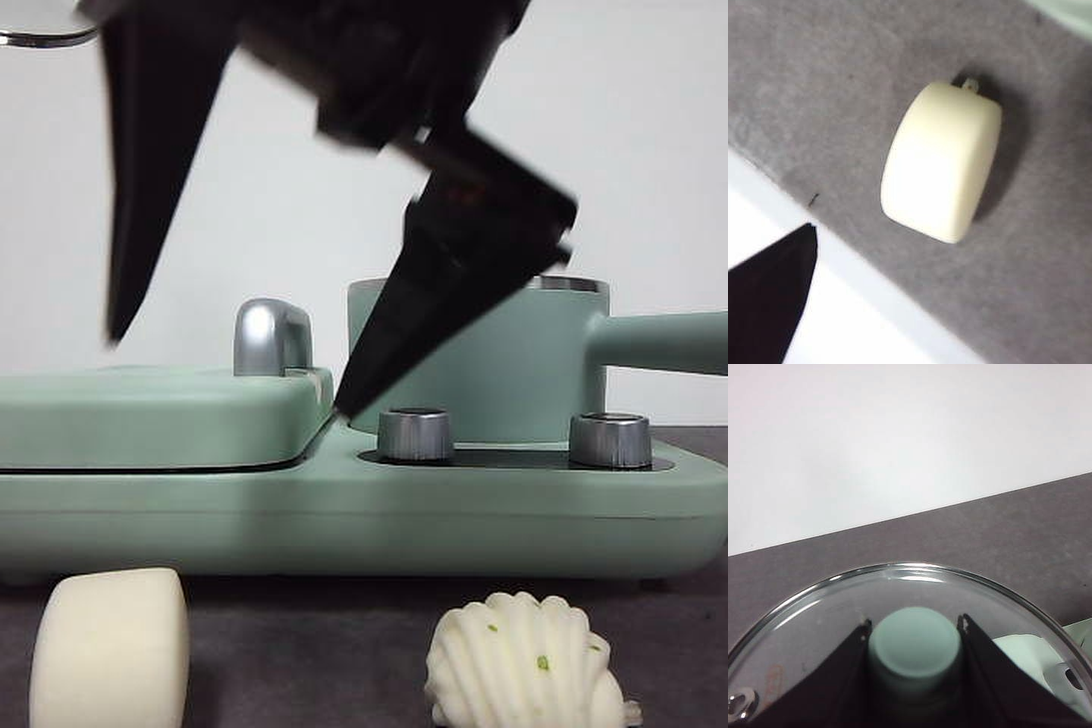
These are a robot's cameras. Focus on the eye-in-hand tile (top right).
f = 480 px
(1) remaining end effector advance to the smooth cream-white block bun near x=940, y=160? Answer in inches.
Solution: ~2.3 in.
